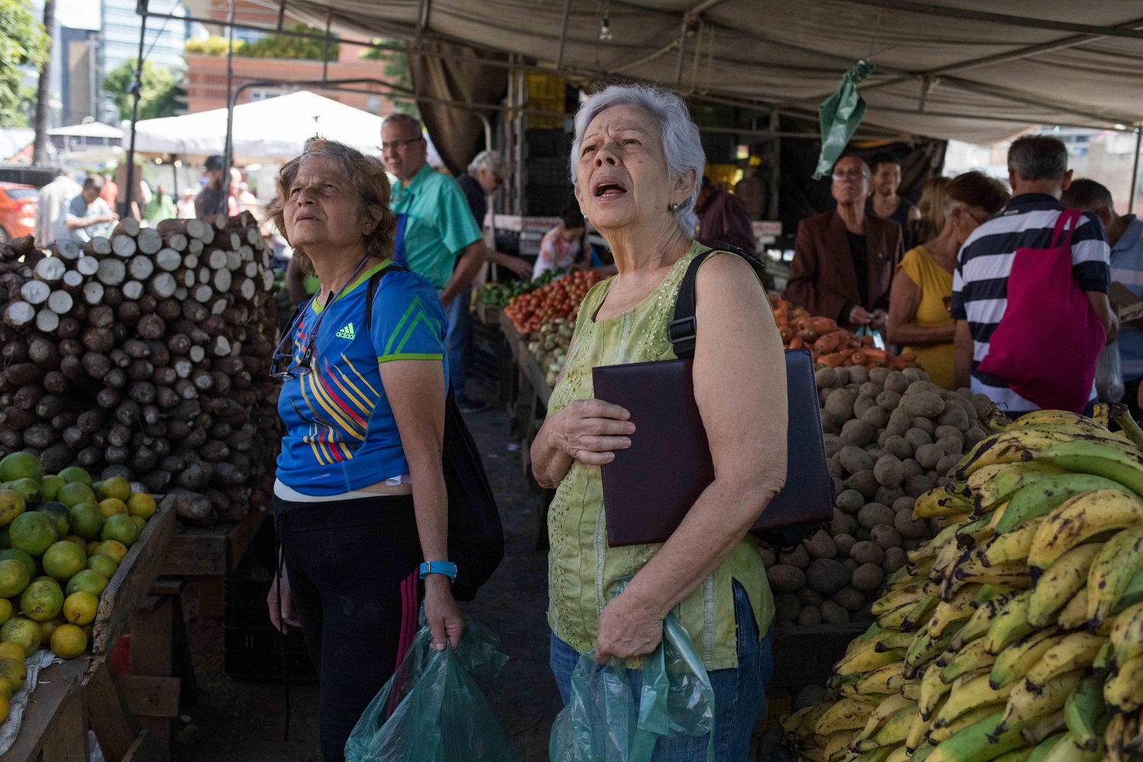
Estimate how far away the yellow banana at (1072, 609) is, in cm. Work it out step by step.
Opposite edges: (1087, 588), (1058, 624)
Physical size: about 6.7 cm
Size in the image = sqrt((1087 - 1058)^2 + (624 - 588)^2) = 46 px
Focal length: about 860 px
Distance from the camera = focal length * physical size / size in the image = 860 * 6.7 / 46 = 125.3 cm
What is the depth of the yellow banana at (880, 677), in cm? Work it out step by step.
Opposite edges: (858, 682), (902, 681)
Physical size: about 9.4 cm
Size in the image = sqrt((902 - 858)^2 + (682 - 681)^2) = 44 px
Distance from the camera = focal length * physical size / size in the image = 860 * 9.4 / 44 = 183.7 cm
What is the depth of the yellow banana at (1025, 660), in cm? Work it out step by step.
Opposite edges: (992, 689), (1056, 626)
Physical size: about 13.3 cm
Size in the image = sqrt((1056 - 992)^2 + (689 - 626)^2) = 90 px
Distance from the camera = focal length * physical size / size in the image = 860 * 13.3 / 90 = 127.1 cm
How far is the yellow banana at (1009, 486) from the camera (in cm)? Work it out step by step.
Opposite edges: (975, 510), (1059, 467)
Physical size: about 16.5 cm
Size in the image = sqrt((1059 - 975)^2 + (510 - 467)^2) = 94 px
Distance from the camera = focal length * physical size / size in the image = 860 * 16.5 / 94 = 151.0 cm
